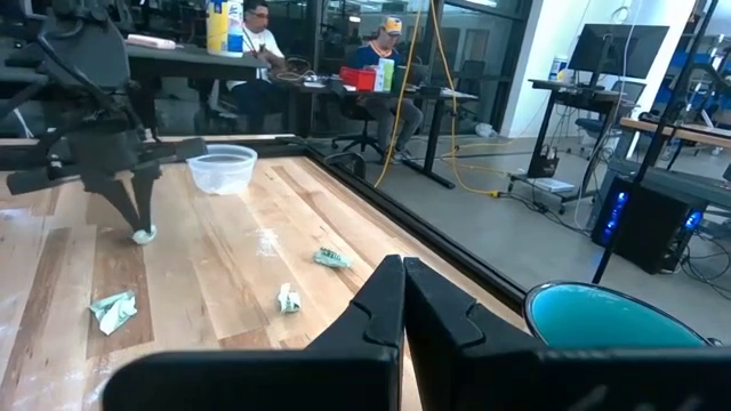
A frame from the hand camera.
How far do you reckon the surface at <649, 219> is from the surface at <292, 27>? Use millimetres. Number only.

3076

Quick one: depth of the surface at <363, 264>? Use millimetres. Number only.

432

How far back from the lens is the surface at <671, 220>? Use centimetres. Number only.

216

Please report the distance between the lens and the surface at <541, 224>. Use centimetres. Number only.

284

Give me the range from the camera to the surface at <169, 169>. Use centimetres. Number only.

63

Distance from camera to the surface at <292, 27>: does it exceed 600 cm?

no

